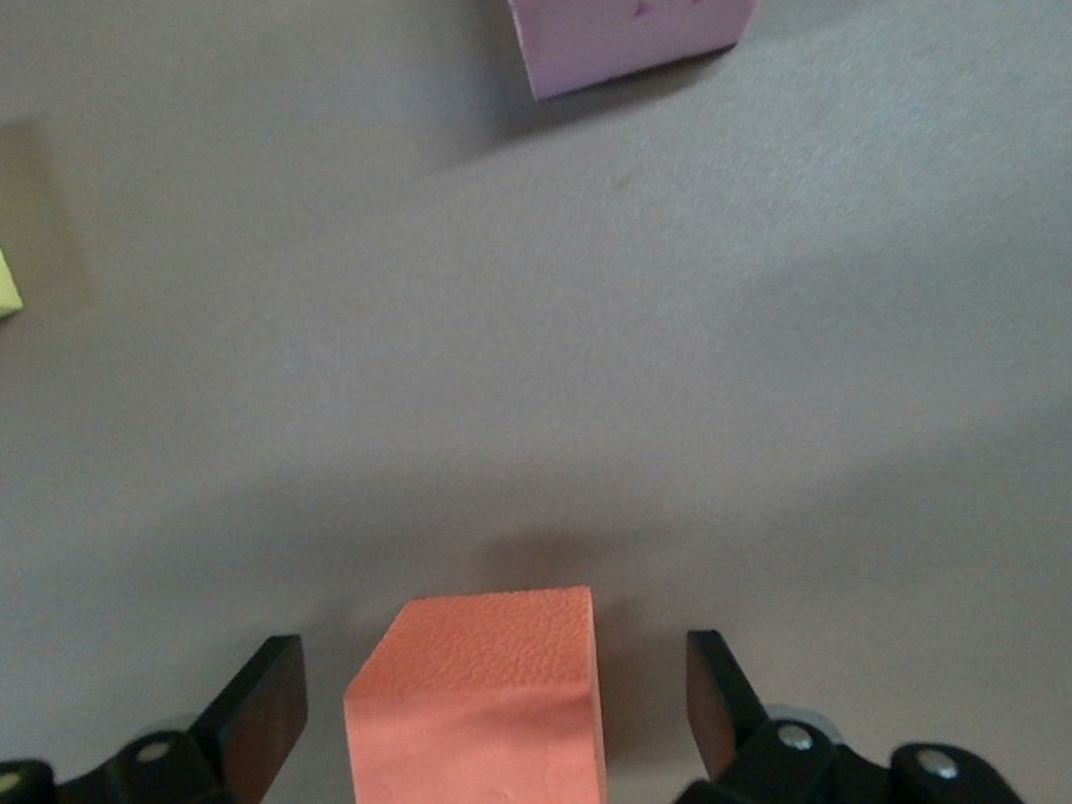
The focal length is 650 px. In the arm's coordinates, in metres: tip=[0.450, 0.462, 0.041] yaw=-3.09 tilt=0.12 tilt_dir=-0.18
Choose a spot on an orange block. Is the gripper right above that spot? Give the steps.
Orange block: at (471, 704)
Where the gripper would land: (496, 640)
Error right in the picture ≈ -0.003 m
Error up in the picture ≈ -0.007 m
Picture right, in the arm's axes = (cos(yaw), sin(yaw)) = (cos(-3.09), sin(-3.09)) = (-0.999, -0.052)
Picture up, in the arm's axes = (-sin(yaw), cos(yaw)) = (0.052, -0.999)
Move = error right · picture right + error up · picture up = -0.003 · (-0.999, -0.052) + (-0.007) · (0.052, -0.999) = (0.003, 0.007) m
New position = tip + move = (0.450, 0.462) + (0.003, 0.007) = (0.453, 0.469) m
Distance to move = √(0.003² + 0.007²) = 0.008 m
Lined up (within 0.02 m)? 0.008 < 0.02, so yes
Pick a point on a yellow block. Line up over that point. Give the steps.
Yellow block: at (9, 293)
Where the gripper would land: (496, 640)
Error right in the picture ≈ -0.169 m
Error up in the picture ≈ 0.094 m
Picture right, in the arm's axes = (cos(yaw), sin(yaw)) = (cos(-3.09), sin(-3.09)) = (-0.999, -0.052)
Picture up, in the arm's axes = (-sin(yaw), cos(yaw)) = (0.052, -0.999)
Move = error right · picture right + error up · picture up = -0.169 · (-0.999, -0.052) + 0.094 · (0.052, -0.999) = (0.174, -0.085) m
New position = tip + move = (0.450, 0.462) + (0.174, -0.085) = (0.624, 0.377) m
Distance to move = √(0.174² + (-0.085)²) = 0.194 m
Already lined up (within 0.02 m)? 0.194 ≥ 0.02, so no
